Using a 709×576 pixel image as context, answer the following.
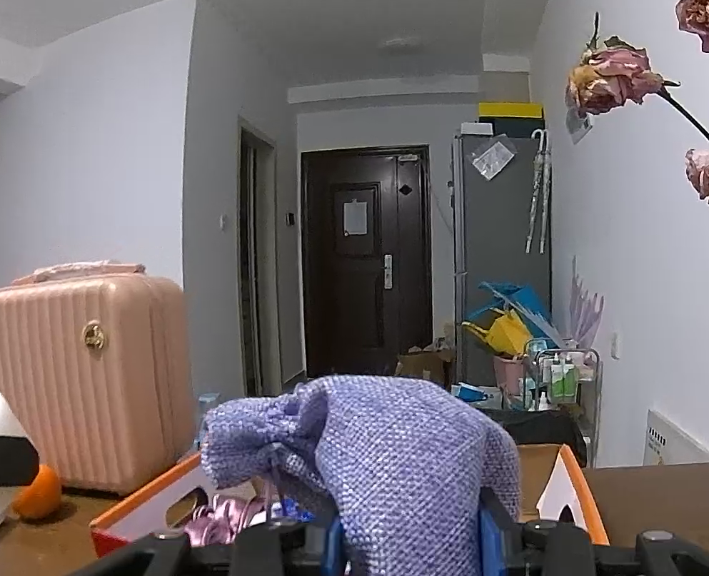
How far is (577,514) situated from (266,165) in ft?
13.784

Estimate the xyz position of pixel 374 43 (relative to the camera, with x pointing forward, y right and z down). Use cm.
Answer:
(379.8, 10.8, -189.3)

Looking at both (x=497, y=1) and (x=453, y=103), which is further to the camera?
(x=453, y=103)

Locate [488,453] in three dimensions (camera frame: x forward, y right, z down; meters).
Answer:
(0.132, 0.035, 0.043)

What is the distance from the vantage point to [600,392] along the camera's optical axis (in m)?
1.866

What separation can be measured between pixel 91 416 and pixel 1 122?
11.941 feet

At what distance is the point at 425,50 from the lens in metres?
3.898

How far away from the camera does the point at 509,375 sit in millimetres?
2581

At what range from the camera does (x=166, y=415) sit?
0.561m

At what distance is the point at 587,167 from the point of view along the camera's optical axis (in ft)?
6.847

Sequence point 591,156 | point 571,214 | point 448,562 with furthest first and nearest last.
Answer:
point 571,214
point 591,156
point 448,562

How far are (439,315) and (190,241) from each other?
262.5cm

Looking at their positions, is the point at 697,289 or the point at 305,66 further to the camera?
the point at 305,66

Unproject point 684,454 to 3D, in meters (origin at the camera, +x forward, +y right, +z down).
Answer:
(1.057, 0.793, 0.379)

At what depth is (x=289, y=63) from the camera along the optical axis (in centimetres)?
414.9

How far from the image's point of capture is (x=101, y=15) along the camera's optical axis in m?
2.836

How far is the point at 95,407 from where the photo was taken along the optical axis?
0.507 m

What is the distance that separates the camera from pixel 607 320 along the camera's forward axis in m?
1.821

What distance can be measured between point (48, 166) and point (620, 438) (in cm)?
343.3

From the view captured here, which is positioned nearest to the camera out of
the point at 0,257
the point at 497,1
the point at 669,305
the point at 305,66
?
the point at 669,305

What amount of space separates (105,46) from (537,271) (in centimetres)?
303.3

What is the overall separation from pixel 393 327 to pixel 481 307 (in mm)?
1986

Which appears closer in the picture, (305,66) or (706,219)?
(706,219)
